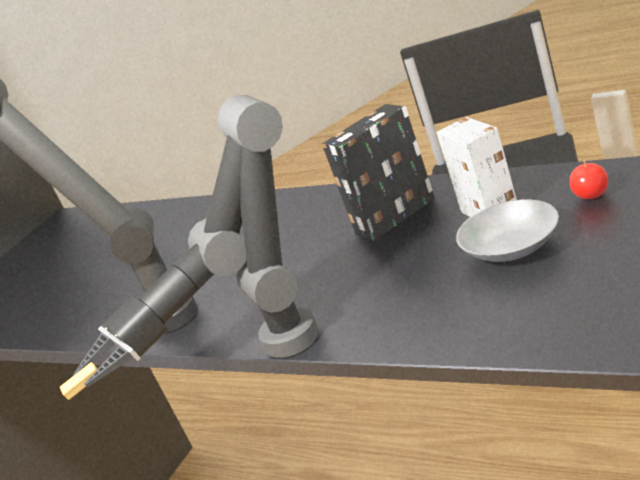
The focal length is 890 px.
Work out how far the bowl at (508, 230) is from the camera's viewpoint. (Unit: m)
~1.49 m
The block at (78, 381) and the box at (379, 171): which is further from the camera?
the box
Quick one: depth of the surface at (443, 112), in m?
~2.75 m
which one is more distant the surface at (200, 6) or the surface at (432, 34)
the surface at (432, 34)
From the camera's point of view, is the surface at (125, 177) or the surface at (99, 324) farther away?
the surface at (125, 177)
